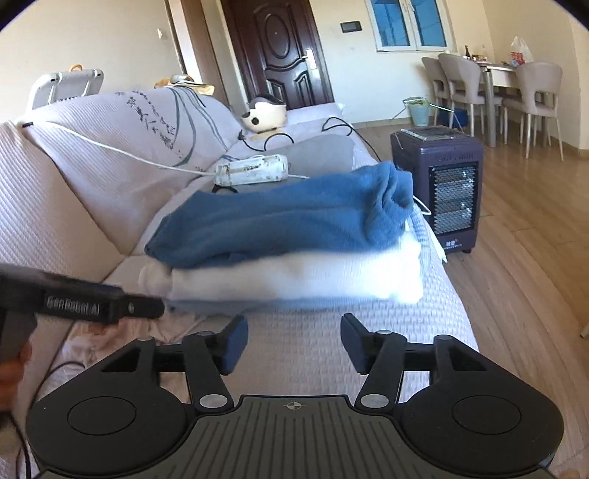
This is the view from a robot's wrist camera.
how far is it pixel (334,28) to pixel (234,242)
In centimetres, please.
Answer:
Roughly 338.2 cm in a straight line.
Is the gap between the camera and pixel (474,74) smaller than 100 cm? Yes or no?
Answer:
no
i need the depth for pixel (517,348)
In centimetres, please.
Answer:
I'd say 52.5 cm.
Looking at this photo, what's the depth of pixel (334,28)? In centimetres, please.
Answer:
Looks like 235.8 cm.
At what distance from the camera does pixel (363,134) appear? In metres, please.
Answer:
Approximately 2.654 m.
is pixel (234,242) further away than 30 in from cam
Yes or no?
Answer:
no
